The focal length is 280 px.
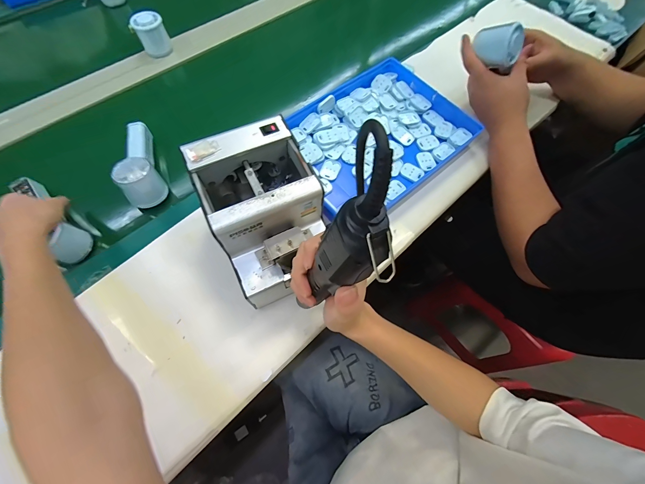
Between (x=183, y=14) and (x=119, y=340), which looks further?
(x=183, y=14)

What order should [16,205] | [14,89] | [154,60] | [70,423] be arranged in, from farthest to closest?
[14,89] → [154,60] → [16,205] → [70,423]

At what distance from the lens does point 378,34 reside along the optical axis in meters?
1.44

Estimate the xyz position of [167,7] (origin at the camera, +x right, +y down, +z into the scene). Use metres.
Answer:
(-0.429, -0.647, 0.774)

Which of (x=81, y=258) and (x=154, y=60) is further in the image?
(x=154, y=60)

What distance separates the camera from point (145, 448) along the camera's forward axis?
21.6cm

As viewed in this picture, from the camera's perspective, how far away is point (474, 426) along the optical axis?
0.34 m

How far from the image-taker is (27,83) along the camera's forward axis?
0.94m

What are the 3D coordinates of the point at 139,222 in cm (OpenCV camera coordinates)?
(-30.1, -3.2, 46.2)

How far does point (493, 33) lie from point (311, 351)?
0.58 meters

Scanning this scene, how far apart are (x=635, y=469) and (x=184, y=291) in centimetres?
48.7

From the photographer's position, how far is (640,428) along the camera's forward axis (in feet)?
1.88

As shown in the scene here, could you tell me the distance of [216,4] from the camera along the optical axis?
80.2cm

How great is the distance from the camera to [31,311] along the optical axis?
0.25 metres

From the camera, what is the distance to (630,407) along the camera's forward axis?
102.7 centimetres

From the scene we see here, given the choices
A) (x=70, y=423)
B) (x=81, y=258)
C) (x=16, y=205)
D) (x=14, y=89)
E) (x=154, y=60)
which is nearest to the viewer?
(x=70, y=423)

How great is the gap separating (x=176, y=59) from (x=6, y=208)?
1.385ft

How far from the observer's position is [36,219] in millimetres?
327

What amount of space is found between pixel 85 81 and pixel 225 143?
0.50 meters

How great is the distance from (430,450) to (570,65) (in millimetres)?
682

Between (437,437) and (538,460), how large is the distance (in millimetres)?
145

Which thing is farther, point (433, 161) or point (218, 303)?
point (433, 161)

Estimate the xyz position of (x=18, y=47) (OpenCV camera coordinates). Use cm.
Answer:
(-94.9, -60.6, 87.4)
